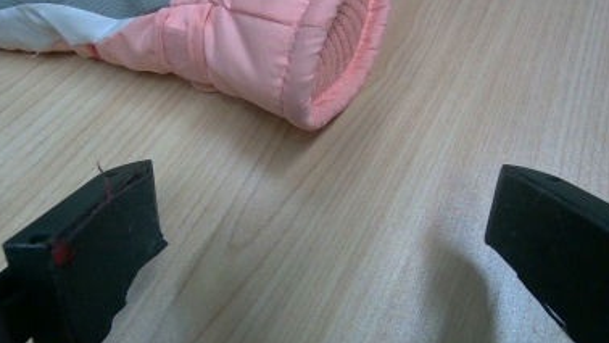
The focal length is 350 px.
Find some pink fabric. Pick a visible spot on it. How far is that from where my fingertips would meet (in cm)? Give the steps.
Where the fingertips would meet: at (319, 187), depth ≈ 11.4 cm
Pink fabric: at (268, 34), depth ≈ 10.1 cm
Forward = object depth - fingertip depth = 10.1 - 11.4 = -1.3 cm
Right of the fingertips ≈ -1.6 cm
Down from the fingertips ≈ -4.5 cm
Total distance = sqrt(forward^2 + right^2 + down^2) = sqrt((-1.3)^2 + (-1.6)^2 + (-4.5)^2) = 4.9 cm
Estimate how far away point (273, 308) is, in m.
0.10
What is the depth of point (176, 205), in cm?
11.7
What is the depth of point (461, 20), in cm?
15.5
